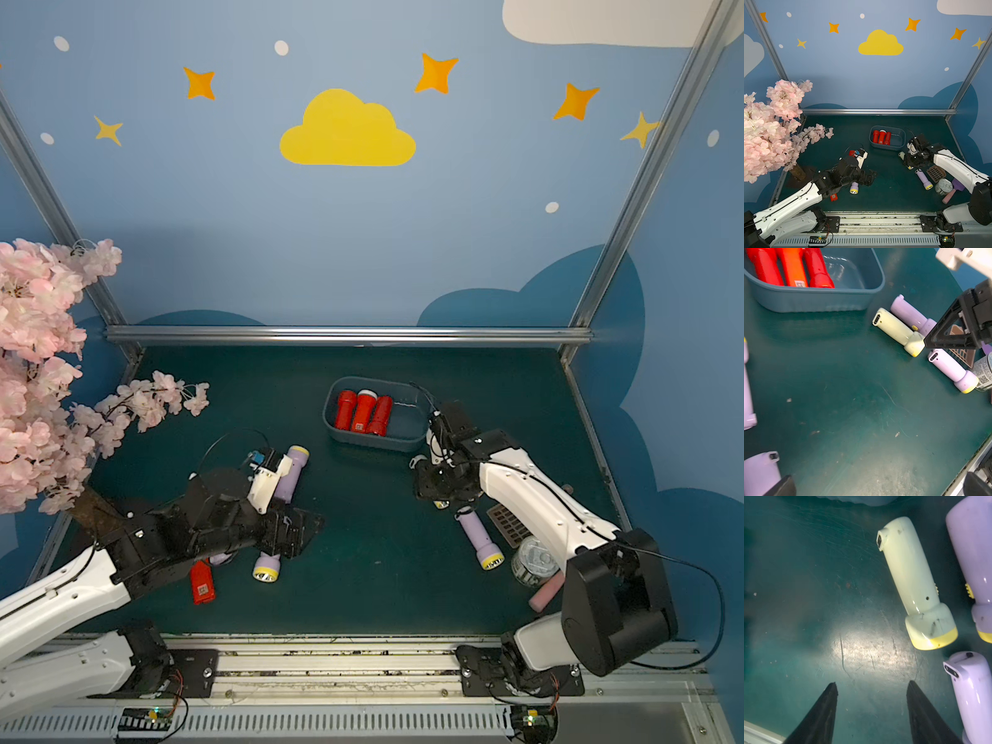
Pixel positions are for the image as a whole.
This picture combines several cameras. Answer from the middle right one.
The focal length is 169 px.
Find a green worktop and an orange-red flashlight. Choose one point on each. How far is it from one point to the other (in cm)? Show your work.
Green worktop: at (849, 413), depth ≈ 27.7 cm
Orange-red flashlight: at (790, 259), depth ≈ 28.8 cm
Difference in the image plane ≈ 26.5 cm
Depth difference = 28.8 - 27.7 = 1.1 cm
Total distance = √(difference in the image plane² + depth difference²) = √(26.5² + 1.1²) = 26.5 cm
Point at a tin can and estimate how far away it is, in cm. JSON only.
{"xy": [989, 372], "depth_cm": 37.2}
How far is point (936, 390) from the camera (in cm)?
36.8
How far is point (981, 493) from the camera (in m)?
0.076
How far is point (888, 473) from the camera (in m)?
0.270
